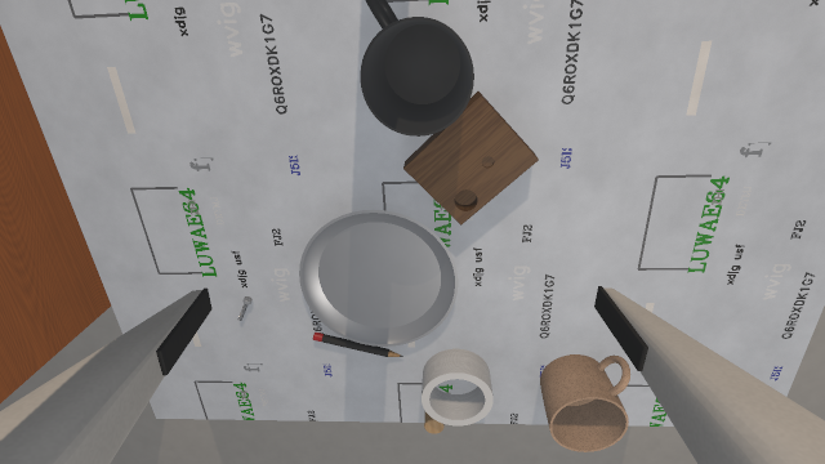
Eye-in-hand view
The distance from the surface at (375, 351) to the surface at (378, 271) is 5.0 inches.
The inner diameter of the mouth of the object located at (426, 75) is 3.6 inches.
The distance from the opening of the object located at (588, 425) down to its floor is 2.9 inches.
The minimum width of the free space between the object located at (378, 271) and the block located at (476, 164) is 1.3 inches.
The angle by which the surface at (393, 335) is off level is 34°.
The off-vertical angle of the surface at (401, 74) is 90°.
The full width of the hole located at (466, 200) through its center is 1.0 inches.
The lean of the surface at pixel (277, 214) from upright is 90°.
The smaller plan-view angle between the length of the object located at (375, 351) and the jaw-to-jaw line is 13°.
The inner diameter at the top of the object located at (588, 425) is 3.6 inches.
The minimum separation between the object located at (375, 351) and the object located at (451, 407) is 1.4 inches.
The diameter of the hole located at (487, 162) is 0.5 inches.
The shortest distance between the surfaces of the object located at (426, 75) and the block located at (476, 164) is 0.6 inches.
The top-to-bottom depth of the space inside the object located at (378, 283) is 0.5 inches.
